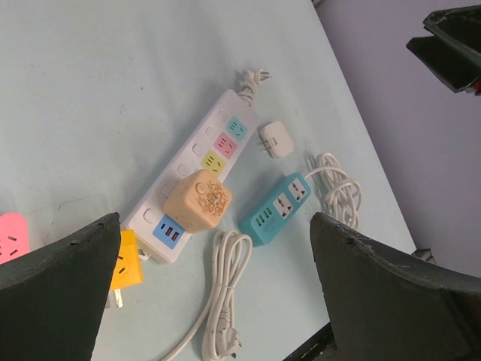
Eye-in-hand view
Operator: To move the yellow cube adapter off the picture by the shortest route, should it be slid left or right?
Options: right | left
Robot: left
Operator: Is the sign of range_to(the yellow cube adapter) minus range_to(the teal power strip at 270,216) positive or negative?
Options: negative | positive
Robot: negative
Operator: Would taping a card over the left half of the image leave the yellow cube adapter mostly uncovered?
Options: no | yes
Robot: no
Operator: After exchanging the positions of the yellow cube adapter and the teal power strip at 270,216, would the camera see the teal power strip at 270,216 as the more distant of the two?
Options: no | yes
Robot: no
